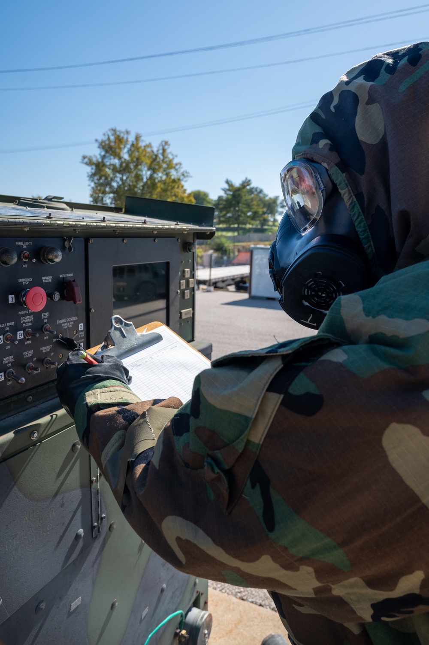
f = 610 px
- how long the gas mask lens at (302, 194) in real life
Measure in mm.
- 92 millimetres
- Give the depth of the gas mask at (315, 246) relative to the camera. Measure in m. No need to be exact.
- 0.79 metres
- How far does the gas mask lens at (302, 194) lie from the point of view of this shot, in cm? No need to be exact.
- 79 centimetres
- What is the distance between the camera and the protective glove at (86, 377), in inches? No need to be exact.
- 35 inches
